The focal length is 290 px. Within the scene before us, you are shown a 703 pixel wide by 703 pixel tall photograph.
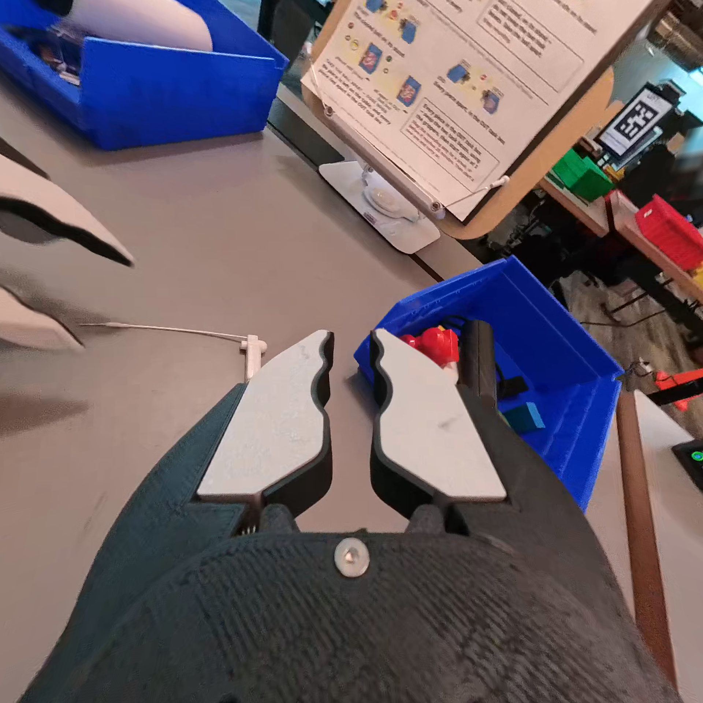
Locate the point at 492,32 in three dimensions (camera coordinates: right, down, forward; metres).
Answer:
(0.163, -0.370, 0.342)

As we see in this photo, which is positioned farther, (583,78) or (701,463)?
(701,463)

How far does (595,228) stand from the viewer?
4.263 feet

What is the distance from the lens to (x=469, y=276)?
1.117ft

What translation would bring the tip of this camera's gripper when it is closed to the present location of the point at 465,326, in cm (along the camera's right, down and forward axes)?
(14.1, -2.4, 21.9)

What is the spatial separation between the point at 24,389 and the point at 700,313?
2.23 m

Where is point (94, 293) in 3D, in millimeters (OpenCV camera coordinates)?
(-215, -49, 247)

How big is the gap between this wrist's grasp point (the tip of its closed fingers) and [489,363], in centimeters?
24.0

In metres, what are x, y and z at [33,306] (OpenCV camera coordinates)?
(-0.240, -0.034, 0.222)

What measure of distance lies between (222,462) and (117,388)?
0.21 m

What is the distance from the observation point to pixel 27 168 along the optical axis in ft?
0.55

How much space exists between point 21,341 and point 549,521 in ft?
0.78

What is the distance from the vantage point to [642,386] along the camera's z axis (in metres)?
2.42

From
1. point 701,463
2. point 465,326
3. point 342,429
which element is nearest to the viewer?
point 342,429

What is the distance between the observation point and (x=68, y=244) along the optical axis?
0.847 ft

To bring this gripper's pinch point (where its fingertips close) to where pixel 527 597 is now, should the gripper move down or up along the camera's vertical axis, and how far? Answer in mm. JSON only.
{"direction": "down", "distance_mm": 46}

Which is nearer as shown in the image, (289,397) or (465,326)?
(289,397)

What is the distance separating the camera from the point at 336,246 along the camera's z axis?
427 millimetres

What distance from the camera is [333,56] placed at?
382mm

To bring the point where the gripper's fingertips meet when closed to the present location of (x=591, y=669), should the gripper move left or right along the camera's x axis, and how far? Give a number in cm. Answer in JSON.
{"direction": "right", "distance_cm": 3.2}

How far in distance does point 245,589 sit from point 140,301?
285 millimetres

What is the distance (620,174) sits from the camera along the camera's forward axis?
202.1cm

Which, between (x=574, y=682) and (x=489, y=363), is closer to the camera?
(x=574, y=682)

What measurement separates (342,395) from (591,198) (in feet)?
6.03

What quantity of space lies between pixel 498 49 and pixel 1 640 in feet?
2.08

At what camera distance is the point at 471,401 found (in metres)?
0.09

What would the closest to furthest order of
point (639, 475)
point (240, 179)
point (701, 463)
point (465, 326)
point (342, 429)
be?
point (342, 429) < point (465, 326) < point (240, 179) < point (639, 475) < point (701, 463)
